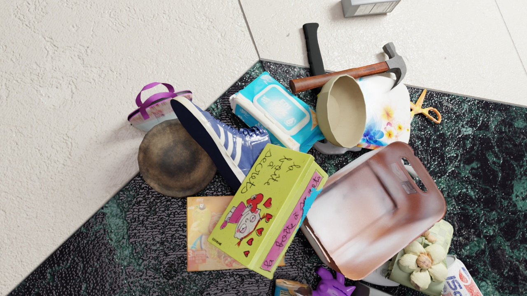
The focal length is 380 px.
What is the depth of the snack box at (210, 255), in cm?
78.1
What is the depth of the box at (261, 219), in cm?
69.0
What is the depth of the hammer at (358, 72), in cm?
85.5
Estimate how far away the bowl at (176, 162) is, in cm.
79.2
